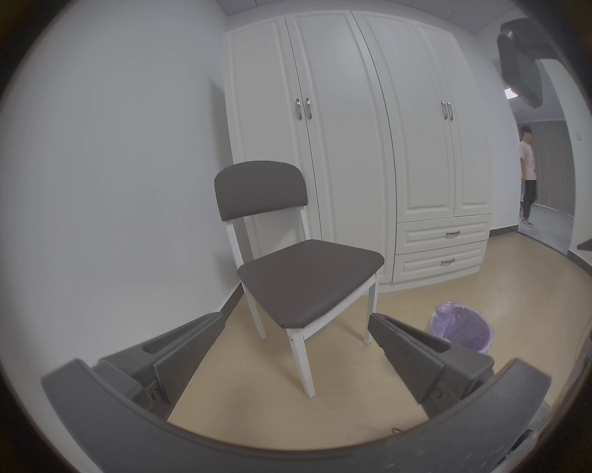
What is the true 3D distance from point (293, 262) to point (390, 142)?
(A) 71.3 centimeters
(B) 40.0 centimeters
A
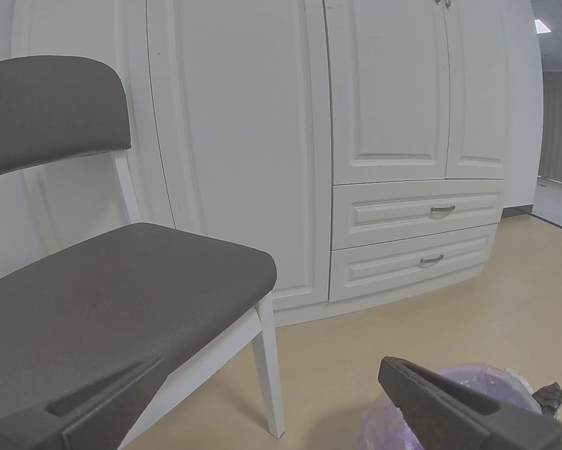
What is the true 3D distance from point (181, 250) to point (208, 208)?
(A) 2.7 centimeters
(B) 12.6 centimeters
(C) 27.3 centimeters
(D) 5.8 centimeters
C
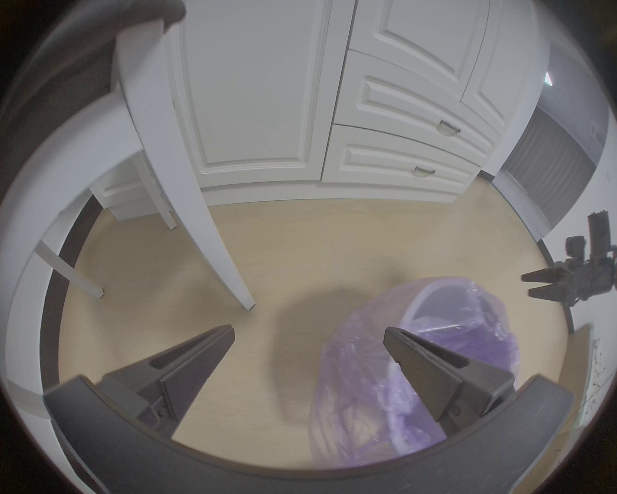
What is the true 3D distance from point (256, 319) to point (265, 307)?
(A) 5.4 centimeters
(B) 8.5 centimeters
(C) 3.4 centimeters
C
